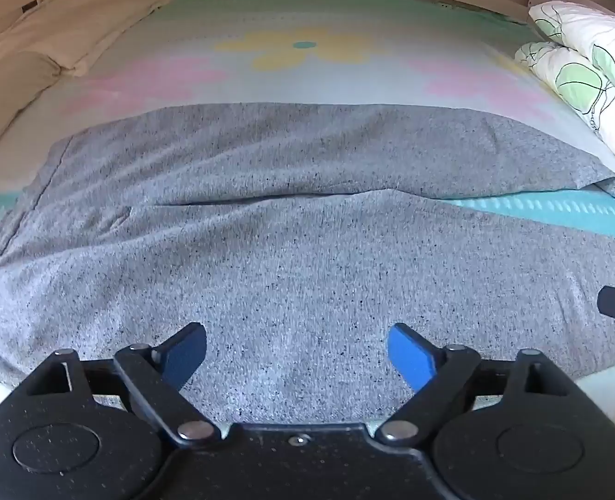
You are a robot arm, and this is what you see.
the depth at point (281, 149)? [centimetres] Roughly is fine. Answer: 35 centimetres
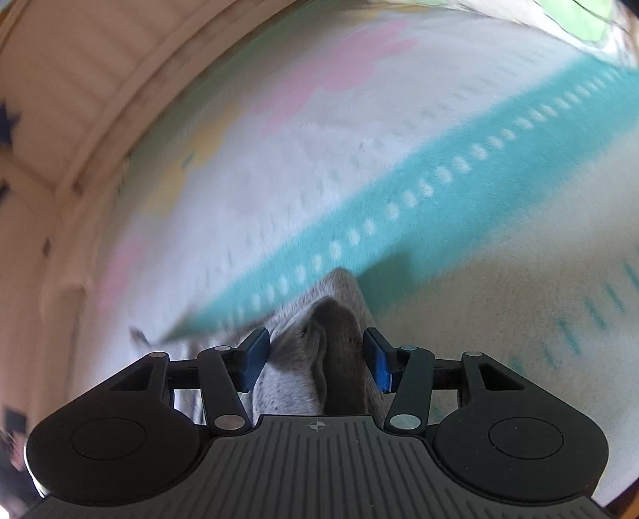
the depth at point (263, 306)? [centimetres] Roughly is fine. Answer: 27 centimetres
